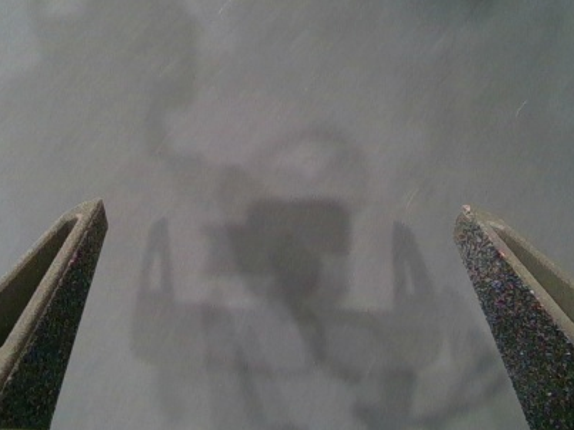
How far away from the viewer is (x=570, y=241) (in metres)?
0.207

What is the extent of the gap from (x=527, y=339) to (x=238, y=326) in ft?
0.400

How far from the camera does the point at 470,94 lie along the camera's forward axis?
0.667ft

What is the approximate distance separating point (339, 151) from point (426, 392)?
0.110 metres

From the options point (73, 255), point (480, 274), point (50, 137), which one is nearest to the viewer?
point (73, 255)

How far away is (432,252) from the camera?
7.97 inches

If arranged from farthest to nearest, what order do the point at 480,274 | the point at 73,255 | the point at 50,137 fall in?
1. the point at 50,137
2. the point at 480,274
3. the point at 73,255

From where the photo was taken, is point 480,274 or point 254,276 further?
point 254,276

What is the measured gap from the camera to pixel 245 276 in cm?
19.6

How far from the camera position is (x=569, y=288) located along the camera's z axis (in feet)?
0.330

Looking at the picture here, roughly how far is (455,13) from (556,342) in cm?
15.8

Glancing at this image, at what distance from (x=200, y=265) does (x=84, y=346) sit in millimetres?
61

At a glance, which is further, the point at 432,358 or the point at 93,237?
the point at 432,358

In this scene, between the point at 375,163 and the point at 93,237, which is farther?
the point at 375,163

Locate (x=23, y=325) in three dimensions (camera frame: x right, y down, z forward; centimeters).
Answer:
(-4.7, 2.0, 7.7)

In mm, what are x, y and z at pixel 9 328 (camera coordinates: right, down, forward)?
(-54, 22, 83)

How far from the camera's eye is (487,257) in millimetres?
115

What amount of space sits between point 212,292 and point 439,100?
125mm

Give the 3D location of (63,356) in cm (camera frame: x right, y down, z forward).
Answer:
(-4.6, 2.9, 9.1)

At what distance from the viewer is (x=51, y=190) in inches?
7.38

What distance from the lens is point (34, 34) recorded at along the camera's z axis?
0.186m

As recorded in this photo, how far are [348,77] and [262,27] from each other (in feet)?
0.136

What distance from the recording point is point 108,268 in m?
0.190
